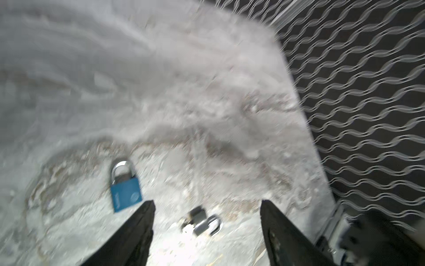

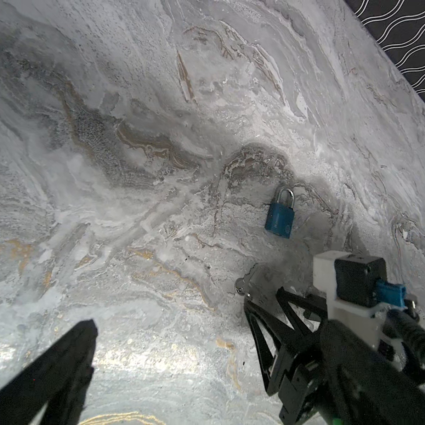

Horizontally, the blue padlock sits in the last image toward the right.
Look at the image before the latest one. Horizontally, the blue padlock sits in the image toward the left.
